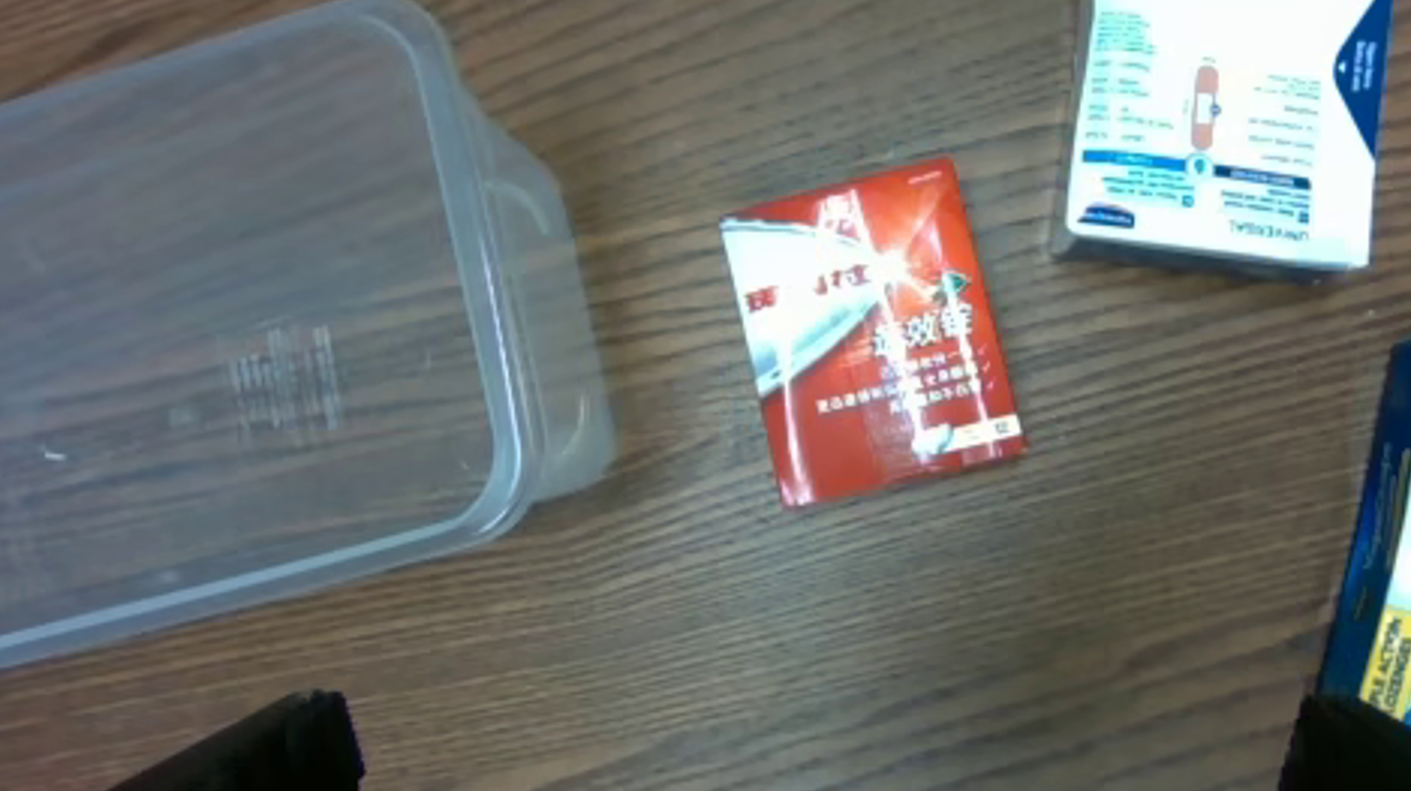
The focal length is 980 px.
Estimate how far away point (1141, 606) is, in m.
0.291
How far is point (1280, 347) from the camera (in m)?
0.290
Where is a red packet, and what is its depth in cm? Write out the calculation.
Location: (870, 329)
Opposite edges: (832, 189), (905, 481)
Size in pixels = √((905 - 832)² + (481 - 189)²) = 301 px
Actual size ≈ 8.5 cm
Depth = focal length · actual size / size in pixels = 980 · 8.5 / 301 = 27.7 cm
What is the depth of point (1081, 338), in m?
0.298
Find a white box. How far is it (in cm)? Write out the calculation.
Location: (1231, 64)
Opposite edges: (1080, 49), (1383, 80)
Size in pixels = √((1383 - 1080)² + (80 - 49)²) = 305 px
Actual size ≈ 8.1 cm
Depth = focal length · actual size / size in pixels = 980 · 8.1 / 305 = 26.0 cm
